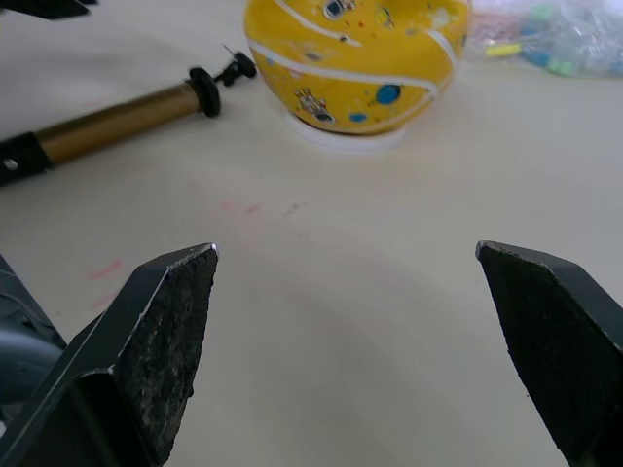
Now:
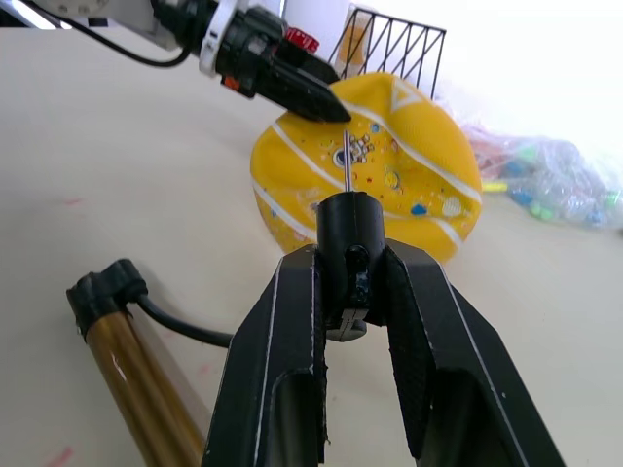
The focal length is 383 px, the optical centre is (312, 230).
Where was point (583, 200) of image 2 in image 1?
[605, 44]
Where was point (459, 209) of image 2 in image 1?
[447, 18]
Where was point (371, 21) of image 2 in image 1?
out of view
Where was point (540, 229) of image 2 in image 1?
[558, 82]
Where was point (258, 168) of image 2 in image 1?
[252, 28]
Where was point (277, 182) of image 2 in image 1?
[271, 37]
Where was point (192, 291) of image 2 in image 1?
[208, 154]
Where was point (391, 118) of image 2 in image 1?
out of view
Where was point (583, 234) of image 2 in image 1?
[608, 83]
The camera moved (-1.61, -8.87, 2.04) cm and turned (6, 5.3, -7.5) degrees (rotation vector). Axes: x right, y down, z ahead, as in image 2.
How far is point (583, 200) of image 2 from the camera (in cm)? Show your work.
Match in image 1: (605, 44)
Lens distortion: small
With the camera's turn undone = (605, 44) rotated by (-6, -5.3, 7.5) degrees = (560, 134)
Parallax in y = 134 − 200 = -66 px
Pixels from centre = 134 − 230 = -96 px
Depth = (focal length × move down − pixels from centre × move ahead) / parallax = (383 × (-8.87) − (-96) × 2.04) / (-66) = (-3397.21 − (-195.84)) / (-66) = -3201.37 / (-66) = 48.5 cm
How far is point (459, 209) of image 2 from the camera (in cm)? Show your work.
Match in image 1: (447, 18)
Lens distortion: small
With the camera's turn undone = (447, 18) rotated by (-6, -5.3, 7.5) degrees = (425, 88)
Parallax in y = 88 − 209 = -121 px
Pixels from centre = 88 − 230 = -142 px
Depth = (focal length × move down − pixels from centre × move ahead) / parallax = (383 × (-8.87) − (-142) × 2.04) / (-121) = (-3397.21 − (-289.68)) / (-121) = -3107.53 / (-121) = 25.7 cm
